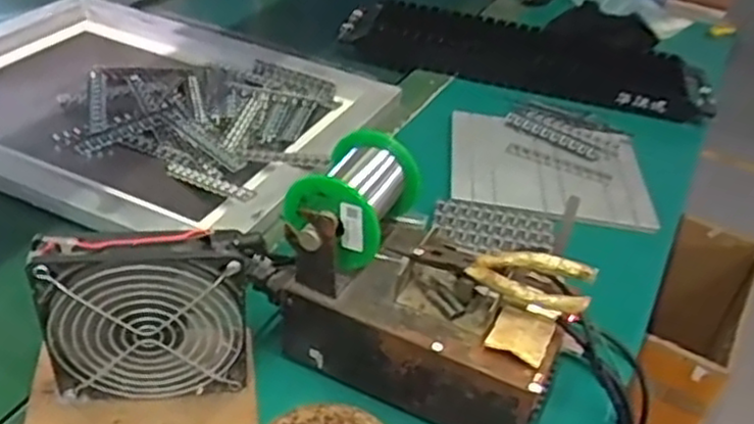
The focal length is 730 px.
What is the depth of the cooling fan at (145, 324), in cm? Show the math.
Edge pixels: (28, 252), (266, 252)
Actual span ~ 14.8 cm
Span in the image = 266 - 28 = 238 px
Distance = focal length * actual span / span in the image = 730 * 14.8 / 238 = 45.4 cm
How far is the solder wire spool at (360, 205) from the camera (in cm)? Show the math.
Edge pixels: (377, 131), (296, 229)
Actual span ~ 8.6 cm
Span in the image = sqrt((377 - 296)**2 + (229 - 131)**2) = 127 px
Distance = focal length * actual span / span in the image = 730 * 8.6 / 127 = 49.4 cm
